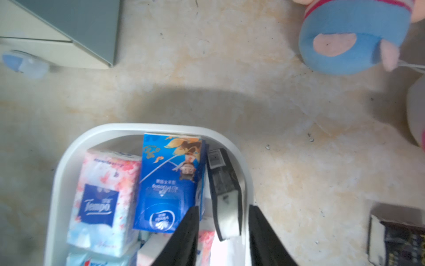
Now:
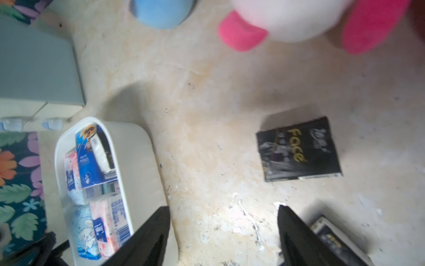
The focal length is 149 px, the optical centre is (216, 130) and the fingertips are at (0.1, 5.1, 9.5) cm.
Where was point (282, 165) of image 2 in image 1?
[408, 263]
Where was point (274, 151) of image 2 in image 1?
[404, 249]
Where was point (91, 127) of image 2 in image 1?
[197, 143]
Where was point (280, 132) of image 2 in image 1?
[413, 233]
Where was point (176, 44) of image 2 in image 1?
[306, 86]
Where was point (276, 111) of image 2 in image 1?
[387, 202]
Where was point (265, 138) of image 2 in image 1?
[399, 234]
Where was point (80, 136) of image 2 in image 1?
[168, 147]
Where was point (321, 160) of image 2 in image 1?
out of view
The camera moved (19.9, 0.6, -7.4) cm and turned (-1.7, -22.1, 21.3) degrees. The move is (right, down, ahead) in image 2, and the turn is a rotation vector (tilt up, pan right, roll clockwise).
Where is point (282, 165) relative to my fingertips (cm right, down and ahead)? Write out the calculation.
In image 1: (408, 263)
Lens distortion: small
Corrected for the turn = (408, 263) rotated by (1.7, 22.1, -21.3) degrees = (868, 234)
Parallax in x = 868 - 282 = 586 px
Pixels from centre = 868 - 216 = 652 px
Depth = (focal length · move right - pixels from centre · move ahead) / parallax = (149 · 19.9 - 652 · (-7.4)) / 586 = (2965.1 - (-4824.8)) / 586 = 7789.9 / 586 = 13.3 cm
Right of the camera ≈ 5.8 cm
Down from the camera ≈ 2.9 cm
From the fingertips = (right, down, depth) - fingertips = (5.8, 2.9, 13.3) - (0.1, 5.1, 9.5) = (5.7, -2.2, 3.8) cm
Would the fingertips close on that exact spot? no
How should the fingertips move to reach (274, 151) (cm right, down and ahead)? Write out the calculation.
In image 1: (404, 249)
Lens distortion: small
Corrected for the turn = (404, 249) rotated by (1.7, 22.1, -21.3) degrees = (827, 203)
Parallax in x = 827 - 274 = 553 px
Pixels from centre = 827 - 216 = 611 px
Depth = (focal length · move right - pixels from centre · move ahead) / parallax = (149 · 19.9 - 611 · (-7.4)) / 553 = (2965.1 - (-4521.4)) / 553 = 7486.5 / 553 = 13.5 cm
Right of the camera = (x - centre x) · depth / focal length = (274 - 216) · 13.5 / 149 = 5.3 cm
Down from the camera = (y - centre y) · depth / focal length = (151 - 130) · 13.5 / 149 = 1.9 cm
From the fingertips = (right, down, depth) - fingertips = (5.3, 1.9, 13.5) - (0.1, 5.1, 9.5) = (5.2, -3.2, 4.0) cm
Would the fingertips close on that exact spot? no
